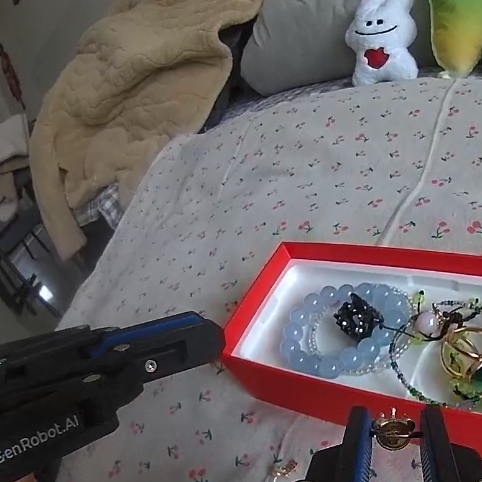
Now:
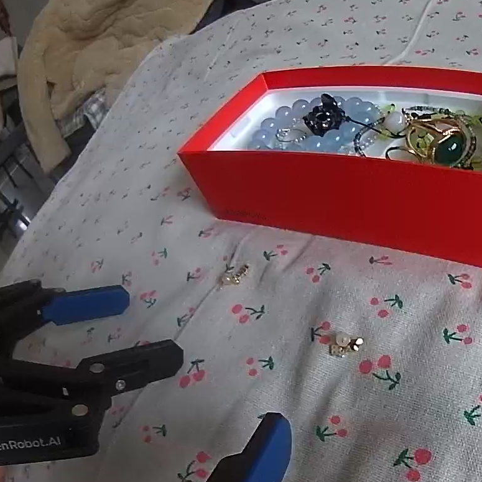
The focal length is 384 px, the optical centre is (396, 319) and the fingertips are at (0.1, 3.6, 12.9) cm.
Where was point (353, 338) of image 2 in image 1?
out of view
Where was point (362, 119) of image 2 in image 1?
[394, 322]
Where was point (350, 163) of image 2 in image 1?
[392, 402]
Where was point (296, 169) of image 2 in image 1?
[338, 395]
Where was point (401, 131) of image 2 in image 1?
[433, 333]
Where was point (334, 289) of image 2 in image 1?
out of view
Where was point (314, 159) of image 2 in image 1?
[356, 394]
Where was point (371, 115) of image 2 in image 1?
[402, 312]
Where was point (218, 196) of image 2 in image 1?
[257, 389]
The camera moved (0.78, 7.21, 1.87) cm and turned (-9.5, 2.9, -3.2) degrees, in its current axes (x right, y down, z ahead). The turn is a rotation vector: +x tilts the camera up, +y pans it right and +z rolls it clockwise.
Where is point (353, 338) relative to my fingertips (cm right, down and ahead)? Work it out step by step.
Same point in image 1: out of view, so can't triangulate
Depth by eye ≈ 16.3 cm
Right of the camera = (x - centre x) · depth / focal length = (353 - 396) · 16.3 / 384 = -1.8 cm
Down from the camera = (y - centre y) · depth / focal length = (338 - 319) · 16.3 / 384 = 0.8 cm
Offset = (right, down, depth) - fingertips = (-1.8, 0.8, 16.3) - (0.1, 3.6, 12.9) = (-1.9, -2.8, 3.4) cm
Between the fingers? no
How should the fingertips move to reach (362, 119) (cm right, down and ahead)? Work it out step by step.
Same point in image 1: (394, 322)
Lens distortion: too large to triangulate
Depth by eye ≈ 18.3 cm
Right of the camera ≈ -1.8 cm
Down from the camera ≈ -10.6 cm
Offset = (right, down, depth) - fingertips = (-1.8, -10.6, 18.3) - (0.1, 3.6, 12.9) = (-1.9, -14.2, 5.4) cm
Between the fingers? no
